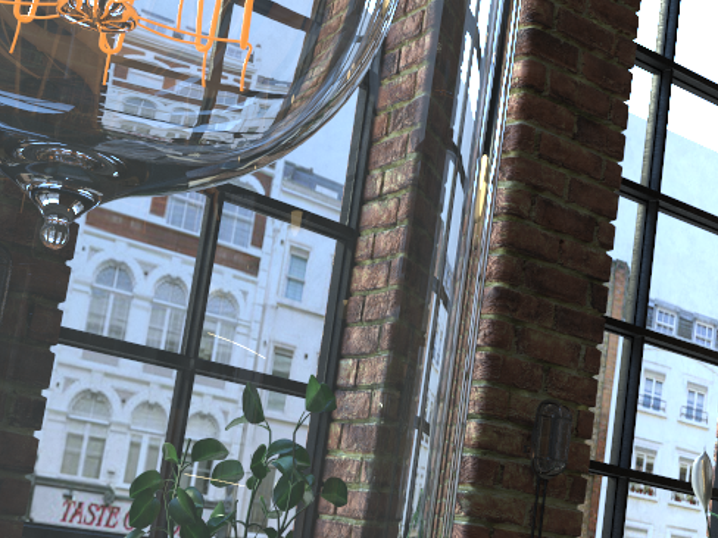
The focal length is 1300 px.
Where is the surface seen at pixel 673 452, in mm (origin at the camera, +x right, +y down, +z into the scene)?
(776, 455, 3316)

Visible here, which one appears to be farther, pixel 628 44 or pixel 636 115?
pixel 636 115

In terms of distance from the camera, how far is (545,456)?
2.53 meters

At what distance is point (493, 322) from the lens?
8.30ft

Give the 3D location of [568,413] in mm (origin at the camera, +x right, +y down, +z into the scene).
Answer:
(402, 280, 2558)

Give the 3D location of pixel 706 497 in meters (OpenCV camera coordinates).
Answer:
(0.78, 0.52, 3.02)

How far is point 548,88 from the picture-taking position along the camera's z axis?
2656mm

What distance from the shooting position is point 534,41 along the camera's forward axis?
2640mm

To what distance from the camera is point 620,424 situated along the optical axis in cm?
319

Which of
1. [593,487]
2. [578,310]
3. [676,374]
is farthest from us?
[676,374]

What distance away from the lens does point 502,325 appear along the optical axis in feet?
8.31

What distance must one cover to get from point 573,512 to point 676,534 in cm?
78

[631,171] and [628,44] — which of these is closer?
[628,44]

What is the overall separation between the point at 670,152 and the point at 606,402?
68 centimetres

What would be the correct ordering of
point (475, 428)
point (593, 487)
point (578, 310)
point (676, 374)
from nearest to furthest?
1. point (475, 428)
2. point (578, 310)
3. point (593, 487)
4. point (676, 374)

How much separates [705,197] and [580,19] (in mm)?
913

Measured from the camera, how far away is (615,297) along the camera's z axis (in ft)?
10.5

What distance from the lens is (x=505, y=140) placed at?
2.62 meters

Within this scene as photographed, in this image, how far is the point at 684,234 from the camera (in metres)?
3.39

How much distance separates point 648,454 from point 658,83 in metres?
0.93

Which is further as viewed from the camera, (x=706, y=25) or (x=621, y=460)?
(x=706, y=25)

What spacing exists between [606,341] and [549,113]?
0.75 m

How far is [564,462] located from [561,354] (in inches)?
8.8
